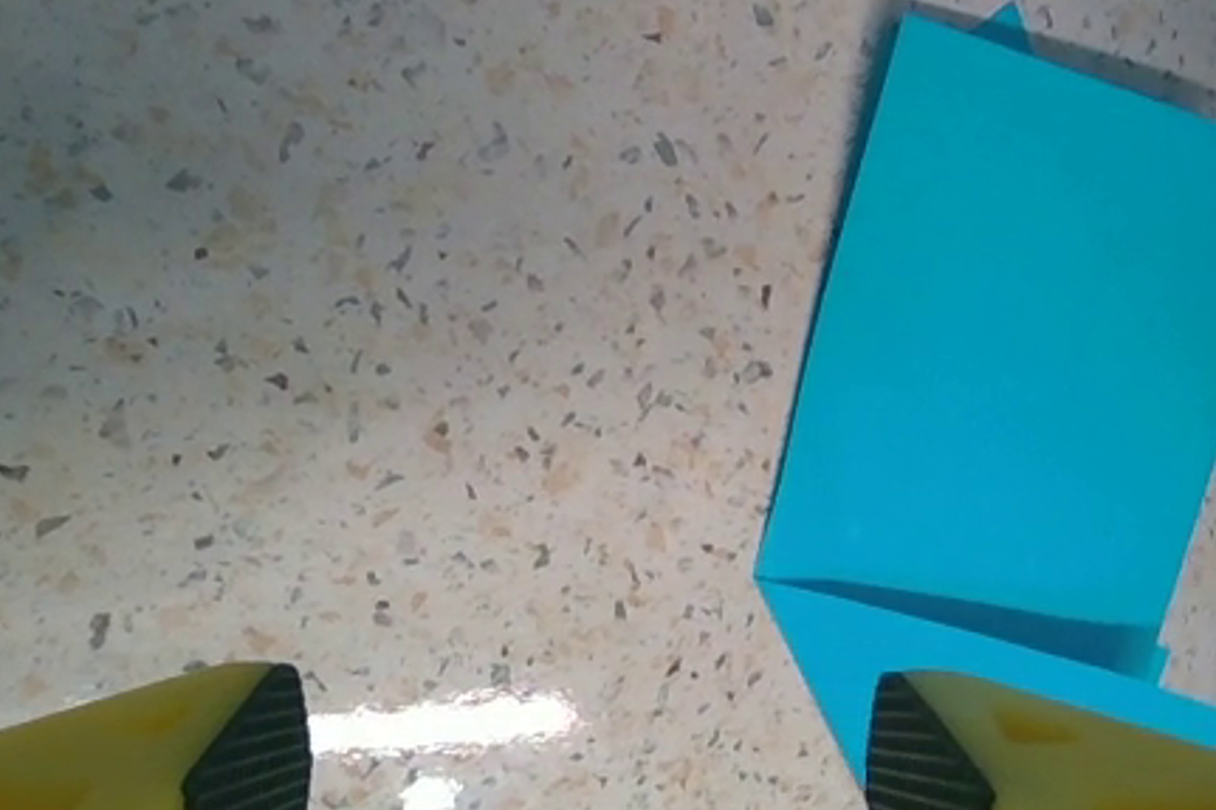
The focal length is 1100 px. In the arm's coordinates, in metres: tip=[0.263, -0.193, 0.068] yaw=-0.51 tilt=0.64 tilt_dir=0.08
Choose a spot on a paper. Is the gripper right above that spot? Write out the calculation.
Paper: at (1025, 359)
Spot straight below the gripper: (353, 525)
Gap right in the image ≈ 0.119 m
Gap up in the image ≈ 0.013 m
Image right, in the arm's axes = (cos(yaw), sin(yaw)) = (cos(-0.51), sin(-0.51)) = (0.873, -0.488)
Image up, in the arm's axes = (-sin(yaw), cos(yaw)) = (0.488, 0.873)
Move = gap right · image right + gap up · image up = 0.119 · (0.873, -0.488) + 0.013 · (0.488, 0.873) = (0.110, -0.047) m
New position = tip + move = (0.263, -0.193) + (0.110, -0.047) = (0.373, -0.240) m
Distance to move = √(0.110² + (-0.047)²) = 0.120 m
Lined up (within 0.02 m)? 0.120 ≥ 0.02, so no
